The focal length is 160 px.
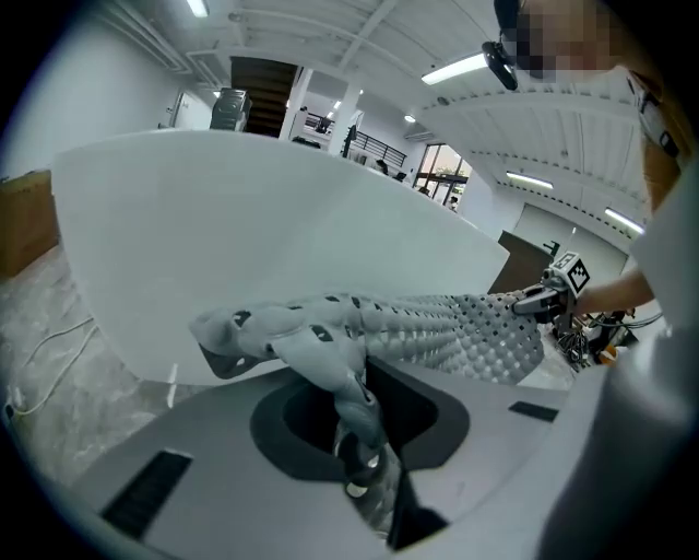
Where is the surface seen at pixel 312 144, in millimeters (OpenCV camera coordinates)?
(-697, -2305, 2390)

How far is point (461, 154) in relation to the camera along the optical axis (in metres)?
3.157

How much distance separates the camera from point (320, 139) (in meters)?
6.041

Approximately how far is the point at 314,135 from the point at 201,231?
853.3 cm

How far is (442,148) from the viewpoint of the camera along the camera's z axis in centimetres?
589.2

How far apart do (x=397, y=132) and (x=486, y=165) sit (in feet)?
17.883

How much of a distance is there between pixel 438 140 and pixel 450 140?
4663 mm

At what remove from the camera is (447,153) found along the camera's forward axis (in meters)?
5.739

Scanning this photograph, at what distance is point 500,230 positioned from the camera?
13.154 feet

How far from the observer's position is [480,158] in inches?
120.11

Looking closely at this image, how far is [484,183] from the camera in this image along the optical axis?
4292 millimetres

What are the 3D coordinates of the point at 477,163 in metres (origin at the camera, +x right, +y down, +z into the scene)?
(3.381, -3.067, 3.291)

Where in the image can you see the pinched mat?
(339, 368)

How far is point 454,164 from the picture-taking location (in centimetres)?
550.9
